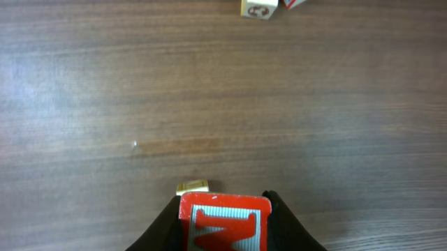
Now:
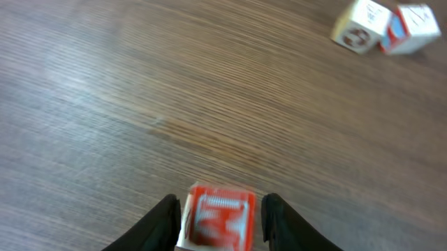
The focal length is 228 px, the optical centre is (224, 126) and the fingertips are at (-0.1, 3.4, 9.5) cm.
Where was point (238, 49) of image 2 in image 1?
[166, 61]
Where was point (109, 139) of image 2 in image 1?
[105, 174]
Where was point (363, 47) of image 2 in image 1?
[267, 14]
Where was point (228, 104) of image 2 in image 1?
[178, 111]
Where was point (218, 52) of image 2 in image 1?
[152, 71]
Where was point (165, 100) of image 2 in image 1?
[129, 130]
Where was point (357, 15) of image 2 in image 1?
out of view
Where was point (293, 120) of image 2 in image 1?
[231, 102]
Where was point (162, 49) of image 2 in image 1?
[106, 87]
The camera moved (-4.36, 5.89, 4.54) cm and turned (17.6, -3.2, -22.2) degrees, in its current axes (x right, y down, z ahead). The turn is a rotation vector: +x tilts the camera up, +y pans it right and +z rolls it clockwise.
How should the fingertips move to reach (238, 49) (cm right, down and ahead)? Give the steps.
Match in image 1: (166, 61)
Lens distortion: small
With the camera's turn undone = (166, 61) rotated by (-17.6, 3.2, 22.2) degrees = (196, 118)
Parallax in y = 118 - 49 = 69 px
Pixels from centre = 118 - 126 = -8 px
Depth = (focal length · move down - pixels from centre · move ahead) / parallax = (228 · 5.89 - (-8) · 4.54) / 69 = (1342.92 - (-36.32)) / 69 = 1379.24 / 69 = 20.0 cm
Right of the camera = (x - centre x) · depth / focal length = (238 - 224) · 20.0 / 228 = 1.2 cm
Down from the camera = (y - centre y) · depth / focal length = (49 - 126) · 20.0 / 228 = -6.8 cm
From the fingertips = (right, down, depth) - fingertips = (1.2, -6.8, 20.0) - (-0.1, 3.4, 9.5) = (1.3, -10.2, 10.5) cm
If I closed now, would that point be between the fingertips? no
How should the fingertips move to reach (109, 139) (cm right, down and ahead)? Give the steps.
Match in image 1: (105, 174)
Lens distortion: small
With the camera's turn undone = (105, 174) rotated by (-17.6, 3.2, 22.2) degrees = (88, 198)
Parallax in y = 198 - 139 = 59 px
Pixels from centre = 198 - 126 = 72 px
Depth = (focal length · move down - pixels from centre · move ahead) / parallax = (228 · 5.89 - 72 · 4.54) / 59 = (1342.92 - 326.88) / 59 = 1016.04 / 59 = 17.2 cm
Right of the camera ≈ -8.9 cm
Down from the camera ≈ 1.0 cm
From the fingertips = (right, down, depth) - fingertips = (-8.9, 1.0, 17.2) - (-0.1, 3.4, 9.5) = (-8.8, -2.4, 7.7) cm
If I closed now, would that point be between the fingertips? no
